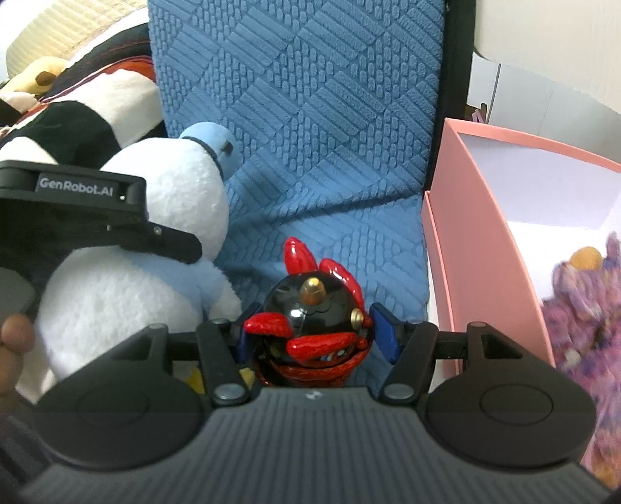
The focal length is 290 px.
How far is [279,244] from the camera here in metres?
0.268

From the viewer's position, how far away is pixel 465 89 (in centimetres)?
20.2

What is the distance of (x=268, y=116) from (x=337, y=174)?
9.8 cm

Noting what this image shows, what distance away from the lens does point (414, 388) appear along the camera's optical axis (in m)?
0.056

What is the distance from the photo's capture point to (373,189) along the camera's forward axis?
0.922ft

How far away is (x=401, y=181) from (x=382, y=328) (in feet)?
0.703

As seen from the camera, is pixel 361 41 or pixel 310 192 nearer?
pixel 361 41

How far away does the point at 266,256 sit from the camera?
259 mm

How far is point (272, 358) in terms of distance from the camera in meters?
0.113

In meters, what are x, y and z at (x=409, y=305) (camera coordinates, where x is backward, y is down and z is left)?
(-0.211, 0.052, -0.076)

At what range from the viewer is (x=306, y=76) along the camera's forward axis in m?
0.253

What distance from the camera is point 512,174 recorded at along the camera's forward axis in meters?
0.230

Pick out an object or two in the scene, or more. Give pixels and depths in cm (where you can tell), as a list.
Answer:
- blue textured cushion [311, 136]: 29.3 cm
- open pink box [477, 233]: 14.8 cm
- purple fuzzy toy [582, 310]

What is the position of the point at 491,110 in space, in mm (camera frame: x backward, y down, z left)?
(-831, -467, -658)

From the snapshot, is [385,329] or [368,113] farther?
[368,113]

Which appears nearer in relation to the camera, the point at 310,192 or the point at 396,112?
the point at 396,112

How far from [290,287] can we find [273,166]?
230 millimetres

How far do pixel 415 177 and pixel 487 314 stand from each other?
18.8 cm
